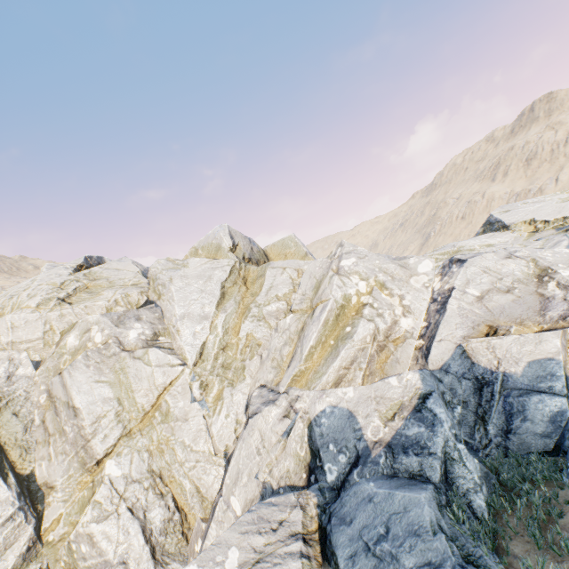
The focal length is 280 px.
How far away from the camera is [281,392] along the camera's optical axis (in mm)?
11234

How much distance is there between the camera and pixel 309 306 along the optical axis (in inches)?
555

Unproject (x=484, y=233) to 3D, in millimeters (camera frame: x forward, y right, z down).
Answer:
(21125, 14821, -3796)

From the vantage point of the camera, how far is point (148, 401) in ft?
46.9

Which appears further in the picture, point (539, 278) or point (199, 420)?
point (199, 420)

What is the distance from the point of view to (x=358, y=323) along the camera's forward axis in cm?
1100

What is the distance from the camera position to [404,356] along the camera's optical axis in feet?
33.7

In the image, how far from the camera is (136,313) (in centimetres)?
1758

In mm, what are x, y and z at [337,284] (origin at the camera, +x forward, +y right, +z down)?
(12492, 2323, -20)

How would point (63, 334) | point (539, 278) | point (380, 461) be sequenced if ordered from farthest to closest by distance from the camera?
point (63, 334) → point (539, 278) → point (380, 461)

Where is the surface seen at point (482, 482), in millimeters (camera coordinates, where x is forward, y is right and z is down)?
(6215, 4321, 4321)

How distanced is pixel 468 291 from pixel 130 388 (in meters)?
16.3

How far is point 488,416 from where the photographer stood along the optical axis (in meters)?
8.16

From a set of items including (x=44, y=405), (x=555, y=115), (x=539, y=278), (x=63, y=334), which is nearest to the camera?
(x=539, y=278)

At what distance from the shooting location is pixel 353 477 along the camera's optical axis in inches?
292

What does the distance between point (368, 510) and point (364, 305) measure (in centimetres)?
703

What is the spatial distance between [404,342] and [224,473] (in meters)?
9.49

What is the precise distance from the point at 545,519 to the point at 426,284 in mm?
7497

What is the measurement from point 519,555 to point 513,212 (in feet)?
67.2

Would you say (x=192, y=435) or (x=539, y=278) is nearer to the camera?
(x=539, y=278)

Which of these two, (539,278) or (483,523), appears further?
(539,278)

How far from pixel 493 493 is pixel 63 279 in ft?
84.9

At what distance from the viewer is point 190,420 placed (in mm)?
13539
